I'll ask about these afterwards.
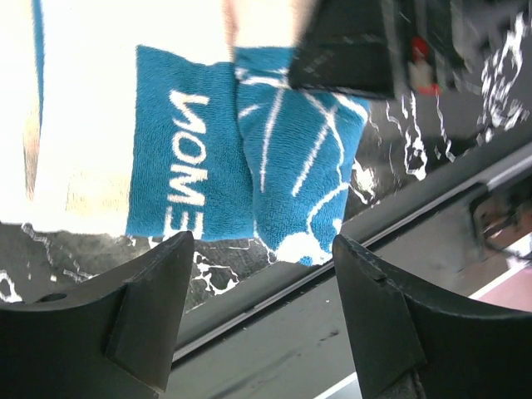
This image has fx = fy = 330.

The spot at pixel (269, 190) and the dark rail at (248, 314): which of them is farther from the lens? dark rail at (248, 314)
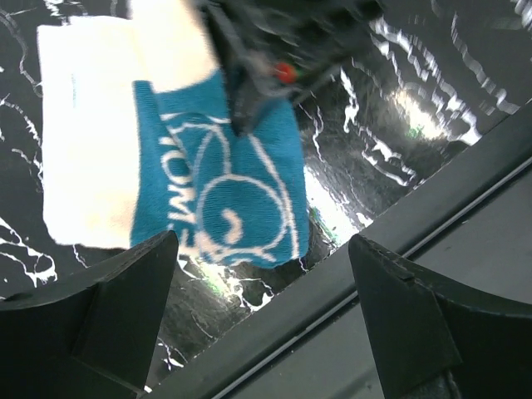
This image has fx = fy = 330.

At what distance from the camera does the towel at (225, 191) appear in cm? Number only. 20.0
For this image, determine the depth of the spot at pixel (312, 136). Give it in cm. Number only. 25.7
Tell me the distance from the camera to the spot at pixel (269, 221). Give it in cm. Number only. 20.0
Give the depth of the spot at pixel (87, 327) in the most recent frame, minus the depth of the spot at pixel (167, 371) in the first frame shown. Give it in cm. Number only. -4.0
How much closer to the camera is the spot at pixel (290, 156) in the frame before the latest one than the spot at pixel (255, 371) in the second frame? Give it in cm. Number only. 7.8
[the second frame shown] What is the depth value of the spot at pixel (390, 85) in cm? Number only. 25.4
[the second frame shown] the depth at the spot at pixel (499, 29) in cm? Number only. 25.1
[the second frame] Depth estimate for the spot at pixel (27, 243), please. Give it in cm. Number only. 26.8
